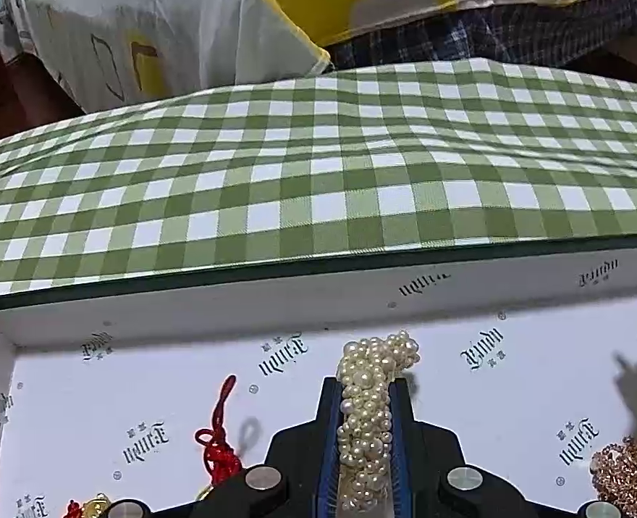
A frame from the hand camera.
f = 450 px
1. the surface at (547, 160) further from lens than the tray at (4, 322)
yes
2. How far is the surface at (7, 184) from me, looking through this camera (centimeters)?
Somewhere near 23.8 centimetres.
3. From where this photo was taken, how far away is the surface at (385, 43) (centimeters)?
About 36.9 centimetres.
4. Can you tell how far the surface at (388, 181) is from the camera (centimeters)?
Its depth is about 19.1 centimetres.
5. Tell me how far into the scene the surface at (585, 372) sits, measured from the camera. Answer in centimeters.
Estimated at 13.8 centimetres.
